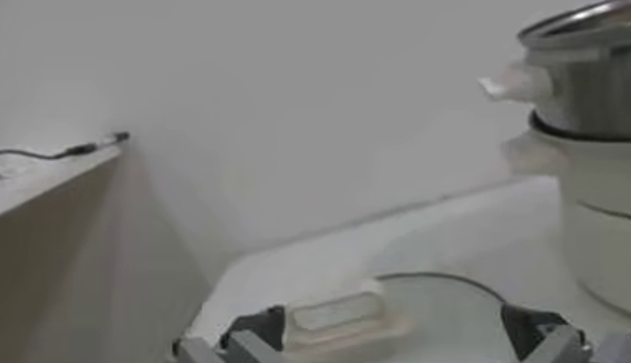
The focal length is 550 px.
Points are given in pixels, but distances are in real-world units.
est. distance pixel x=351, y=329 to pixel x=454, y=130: 15 inches.
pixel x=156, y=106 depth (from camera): 30 inches.
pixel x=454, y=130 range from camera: 29 inches.
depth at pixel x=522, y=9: 27 inches.
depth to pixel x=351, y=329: 18 inches.
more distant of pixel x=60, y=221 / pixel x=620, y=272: Pixel x=60, y=221.
